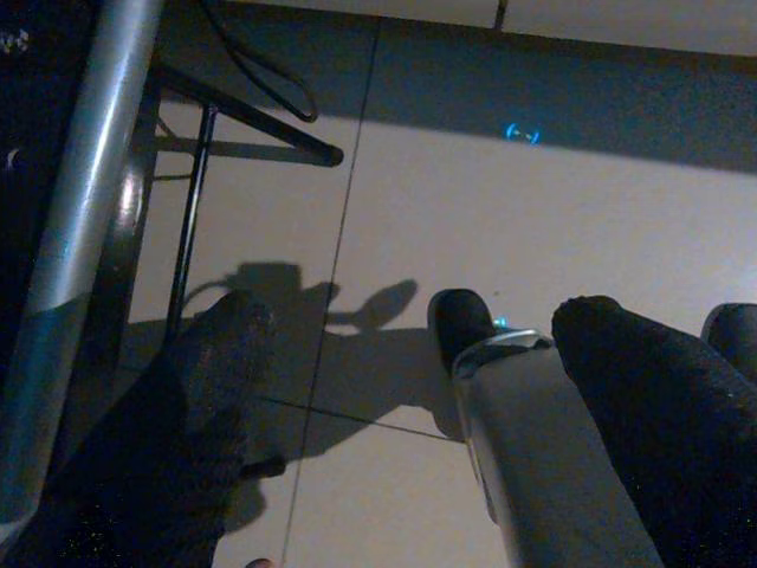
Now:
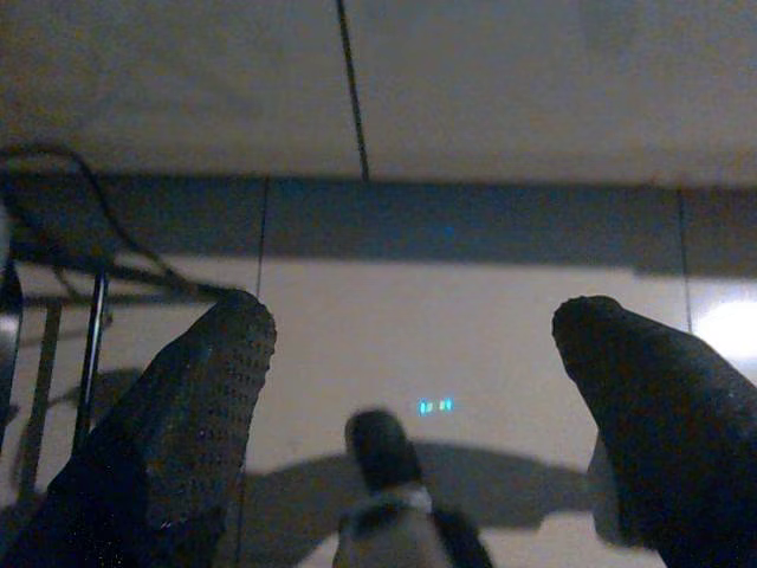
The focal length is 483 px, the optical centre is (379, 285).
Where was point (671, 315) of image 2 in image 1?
out of view
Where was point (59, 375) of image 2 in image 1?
[154, 214]
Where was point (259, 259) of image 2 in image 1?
[361, 117]
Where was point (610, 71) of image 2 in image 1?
out of view
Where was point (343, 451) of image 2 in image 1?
[425, 326]
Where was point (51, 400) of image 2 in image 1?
[145, 237]
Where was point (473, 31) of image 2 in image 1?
out of view
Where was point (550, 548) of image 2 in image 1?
hidden
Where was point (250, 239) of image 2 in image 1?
[354, 93]
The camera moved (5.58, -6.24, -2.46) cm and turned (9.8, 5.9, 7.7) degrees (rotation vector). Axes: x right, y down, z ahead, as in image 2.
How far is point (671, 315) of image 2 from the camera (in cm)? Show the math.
Match in image 1: out of view, so can't triangulate
Estimated depth ≈ 62.5 cm
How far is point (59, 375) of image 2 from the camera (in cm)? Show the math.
Match in image 1: (154, 214)
Lens distortion: small
Corrected for the turn = (154, 214) rotated by (-9.8, -5.9, -7.7) degrees = (89, 331)
Parallax in y = 331 - 375 = -44 px
Pixels from centre = 331 - 285 = 46 px
Depth = (focal length * move down - pixels from centre * move ahead) / parallax = (483 * (-6.24) - 46 * (-2.46)) / (-44) = (-3013.92 - (-113.16)) / (-44) = -2900.76 / (-44) = 65.9 cm
